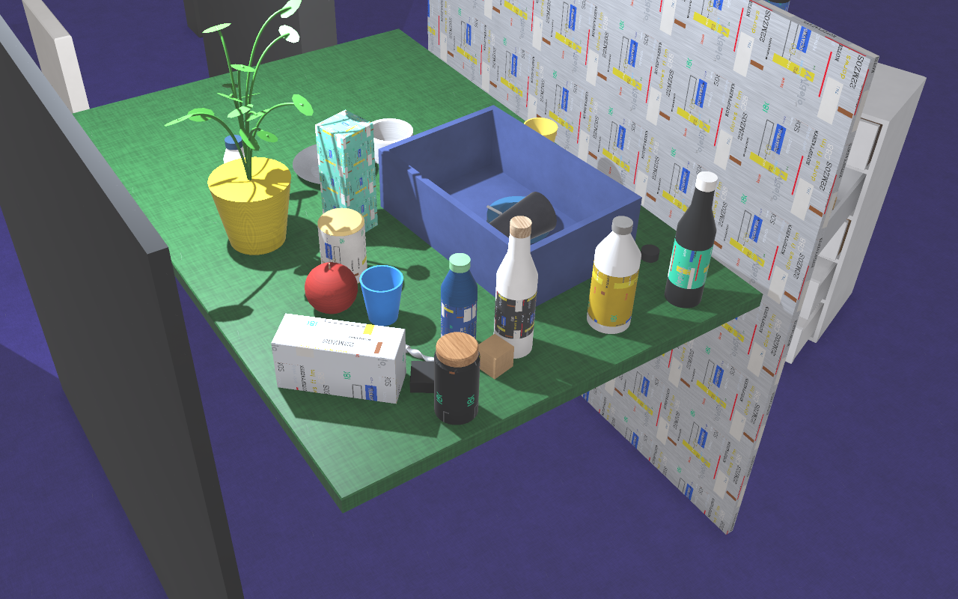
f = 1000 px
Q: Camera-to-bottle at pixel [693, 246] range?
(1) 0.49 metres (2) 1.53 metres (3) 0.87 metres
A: 2
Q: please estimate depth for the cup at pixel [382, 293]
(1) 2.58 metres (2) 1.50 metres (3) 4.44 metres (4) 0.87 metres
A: 2
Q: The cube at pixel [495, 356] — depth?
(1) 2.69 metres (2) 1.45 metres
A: 2
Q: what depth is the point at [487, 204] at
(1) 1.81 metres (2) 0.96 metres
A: 1
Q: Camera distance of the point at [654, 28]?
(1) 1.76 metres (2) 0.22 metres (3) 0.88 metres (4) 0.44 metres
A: 1
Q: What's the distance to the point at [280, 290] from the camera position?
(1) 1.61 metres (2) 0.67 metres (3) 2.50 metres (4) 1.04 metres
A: 1
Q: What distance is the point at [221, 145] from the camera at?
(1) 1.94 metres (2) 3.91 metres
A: 1
